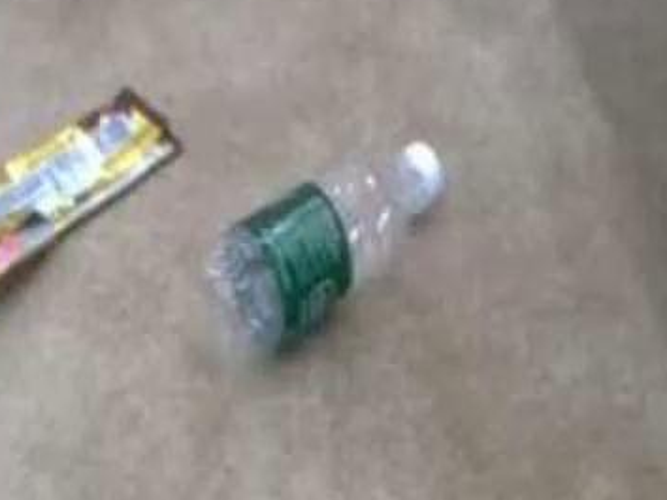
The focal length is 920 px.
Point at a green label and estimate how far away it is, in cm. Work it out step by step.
Location: (296, 231)
Opposite edges: (271, 272), (348, 245)
Span in pixels = sqrt((348 - 271)^2 + (272 - 245)^2) = 82 px
Physical span ≈ 5.0 cm
Distance = focal length * physical span / span in pixels = 920 * 5.0 / 82 = 56.1 cm
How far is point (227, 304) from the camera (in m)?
0.604
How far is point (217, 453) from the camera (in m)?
0.518
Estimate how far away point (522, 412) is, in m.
0.506
